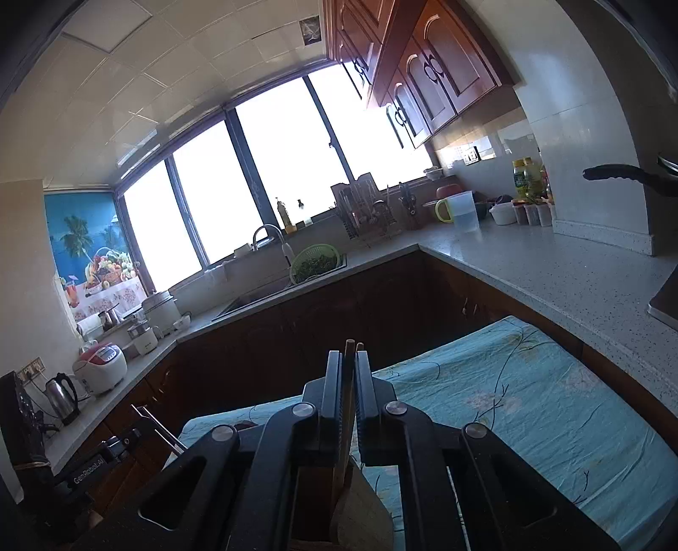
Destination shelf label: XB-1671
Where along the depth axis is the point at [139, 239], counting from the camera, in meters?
1.71
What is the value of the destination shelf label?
The destination shelf label is XB-1671.
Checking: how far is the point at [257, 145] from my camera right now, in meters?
1.58
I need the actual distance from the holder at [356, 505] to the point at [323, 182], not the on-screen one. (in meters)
1.76
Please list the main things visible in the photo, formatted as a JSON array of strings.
["windows", "wall cabinets", "countertop", "sink", "faucet", "green colander", "kettle", "rice cooker", "pitcher", "bottles", "blue patterned cloth", "wall picture", "black gripper"]
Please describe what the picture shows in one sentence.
The picture shows a tilted, wide-angle view of a kitchen with wooden cabinets, a speckled counter holding various kitchen items, a row of bright windows, and a black gripper in the foreground above a blue patterned cloth.
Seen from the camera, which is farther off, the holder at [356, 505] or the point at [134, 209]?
point at [134, 209]
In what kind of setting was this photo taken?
The photo was taken in a domestic kitchen.
